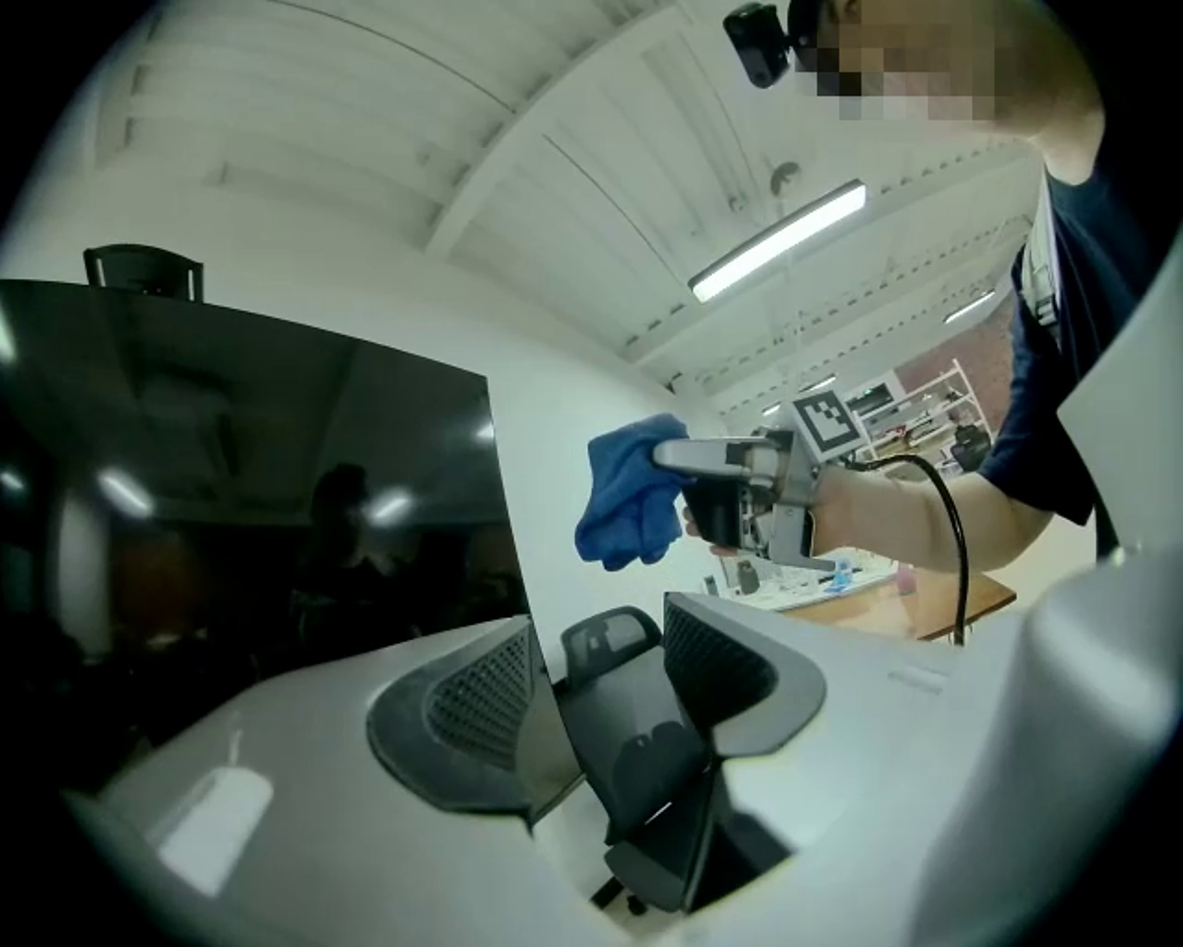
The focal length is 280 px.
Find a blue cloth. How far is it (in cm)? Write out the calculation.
Pixel: (631, 518)
Edge pixels: (624, 567), (647, 419)
Apparent span = √((647 - 624)² + (567 - 419)²) = 150 px
Real span ≈ 13.3 cm
Distance = focal length × real span / apparent span = 280 × 13.3 / 150 = 24.8 cm
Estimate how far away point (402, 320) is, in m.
0.808
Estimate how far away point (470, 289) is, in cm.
113.4
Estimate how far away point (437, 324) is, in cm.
92.3
